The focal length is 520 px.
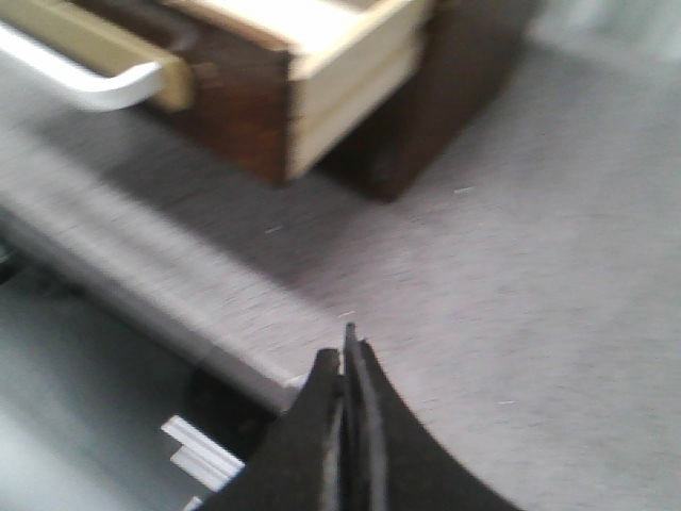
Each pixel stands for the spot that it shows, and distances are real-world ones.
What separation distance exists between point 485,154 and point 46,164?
379 mm

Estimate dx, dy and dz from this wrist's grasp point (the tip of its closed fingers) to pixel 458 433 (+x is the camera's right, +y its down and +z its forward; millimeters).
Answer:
(66, 77, 186)

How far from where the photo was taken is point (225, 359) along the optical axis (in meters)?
0.345

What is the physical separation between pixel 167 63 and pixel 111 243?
6.61 inches

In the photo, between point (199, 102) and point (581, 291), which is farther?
point (581, 291)

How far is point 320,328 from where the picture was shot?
34.2 cm

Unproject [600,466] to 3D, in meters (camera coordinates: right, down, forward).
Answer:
(0.148, 0.126, 0.297)

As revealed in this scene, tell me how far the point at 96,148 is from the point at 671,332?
0.463m

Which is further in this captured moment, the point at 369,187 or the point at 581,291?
the point at 369,187

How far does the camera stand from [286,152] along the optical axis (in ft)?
0.819

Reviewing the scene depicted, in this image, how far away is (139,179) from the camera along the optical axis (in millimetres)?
421

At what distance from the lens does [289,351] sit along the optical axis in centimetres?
32.9

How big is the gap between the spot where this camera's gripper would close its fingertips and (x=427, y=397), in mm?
215

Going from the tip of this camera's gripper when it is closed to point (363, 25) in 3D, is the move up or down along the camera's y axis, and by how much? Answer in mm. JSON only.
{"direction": "up", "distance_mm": 141}

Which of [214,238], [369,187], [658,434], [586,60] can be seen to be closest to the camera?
[658,434]

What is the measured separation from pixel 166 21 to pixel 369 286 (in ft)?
0.688

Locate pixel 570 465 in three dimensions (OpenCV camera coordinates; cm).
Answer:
(13.1, 12.5, 29.6)

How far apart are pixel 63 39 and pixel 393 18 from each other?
0.179 m

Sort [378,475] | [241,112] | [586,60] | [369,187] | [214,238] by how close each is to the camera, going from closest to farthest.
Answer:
[378,475] → [241,112] → [214,238] → [369,187] → [586,60]

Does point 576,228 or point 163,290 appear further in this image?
point 576,228

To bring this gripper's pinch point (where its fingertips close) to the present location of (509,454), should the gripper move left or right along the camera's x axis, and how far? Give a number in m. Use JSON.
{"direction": "right", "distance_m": 0.094}

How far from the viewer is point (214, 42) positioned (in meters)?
0.230

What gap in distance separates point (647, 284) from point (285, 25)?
13.00 inches

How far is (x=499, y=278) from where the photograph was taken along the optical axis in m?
0.388

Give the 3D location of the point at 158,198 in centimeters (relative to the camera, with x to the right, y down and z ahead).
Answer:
(-13.9, -3.5, 40.9)

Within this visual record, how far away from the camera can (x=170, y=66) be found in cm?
25.4

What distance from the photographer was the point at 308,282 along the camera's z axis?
0.367 meters
